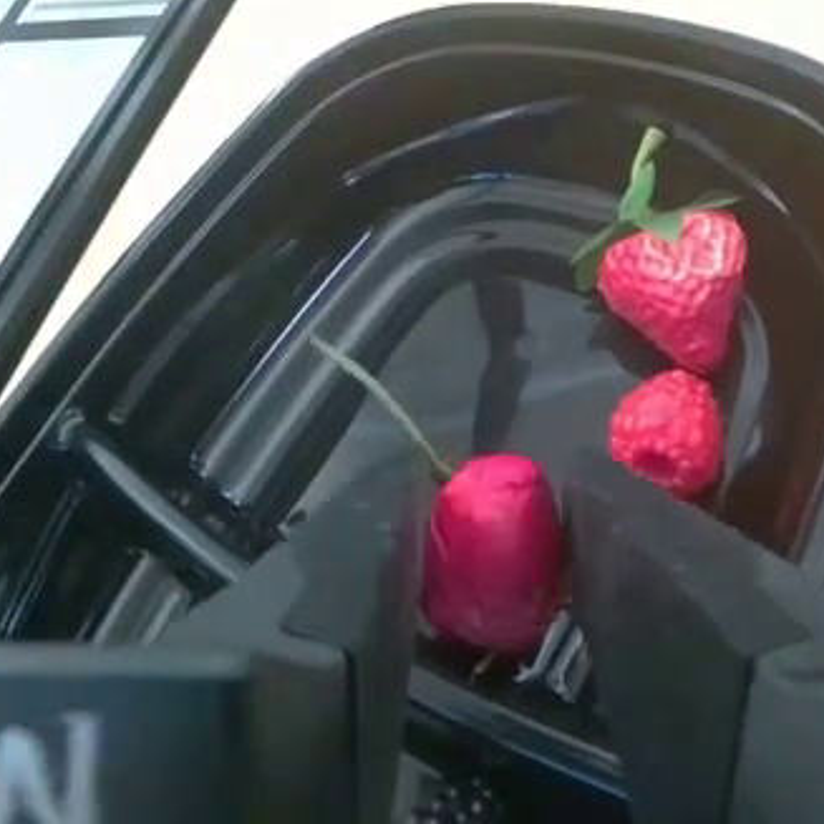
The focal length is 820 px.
**Question:** With image rows numbered from the top starting at zero, is the row number of the raspberry larger than that of the strawberry at pixel (676, 283)?
**Answer:** yes

**Question:** Suppose the lens faces north horizontally: is the raspberry more to the east or west of the image centre?
**Answer:** east

**Question:** To tap the raspberry on the edge farthest from the gripper, which edge should the gripper aim for, right or left as seen by the camera?
**Answer:** right

